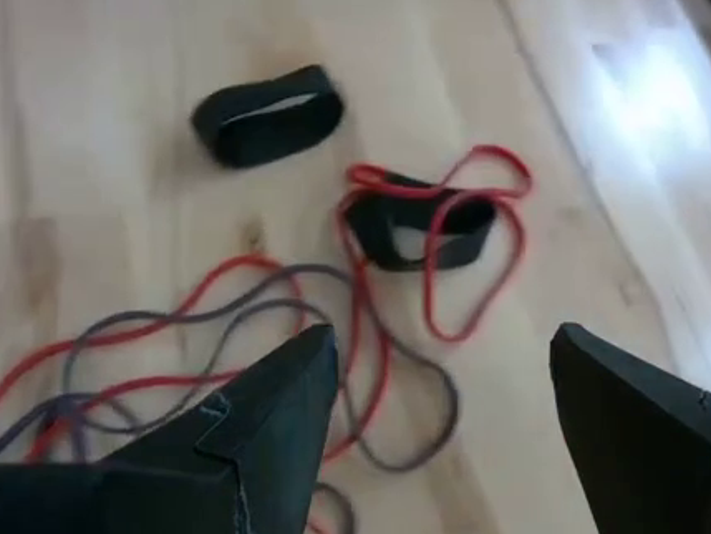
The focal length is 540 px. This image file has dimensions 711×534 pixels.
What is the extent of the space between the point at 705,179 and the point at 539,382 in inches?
5.38

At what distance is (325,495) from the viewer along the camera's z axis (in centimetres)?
16.1

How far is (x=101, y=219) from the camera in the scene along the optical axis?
0.601 ft

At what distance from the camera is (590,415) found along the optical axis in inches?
3.34

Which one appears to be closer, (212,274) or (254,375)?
(254,375)

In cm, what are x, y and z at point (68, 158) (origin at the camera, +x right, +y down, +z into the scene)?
(-9.6, -3.7, 18.9)

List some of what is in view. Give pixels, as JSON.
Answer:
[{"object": "lone black band", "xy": [269, 115]}]

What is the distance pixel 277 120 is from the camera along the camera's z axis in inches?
7.64

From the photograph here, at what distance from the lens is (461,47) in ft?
0.789

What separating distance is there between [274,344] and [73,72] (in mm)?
125

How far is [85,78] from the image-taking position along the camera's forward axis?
0.663 feet

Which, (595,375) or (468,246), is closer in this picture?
(595,375)

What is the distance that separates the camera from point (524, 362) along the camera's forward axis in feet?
0.617

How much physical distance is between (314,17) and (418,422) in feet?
0.565

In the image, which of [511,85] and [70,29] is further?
[511,85]

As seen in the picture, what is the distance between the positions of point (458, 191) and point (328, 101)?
58 millimetres

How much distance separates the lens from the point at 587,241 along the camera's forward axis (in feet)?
0.697

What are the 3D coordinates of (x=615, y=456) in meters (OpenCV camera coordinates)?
(0.039, 0.029, 0.078)
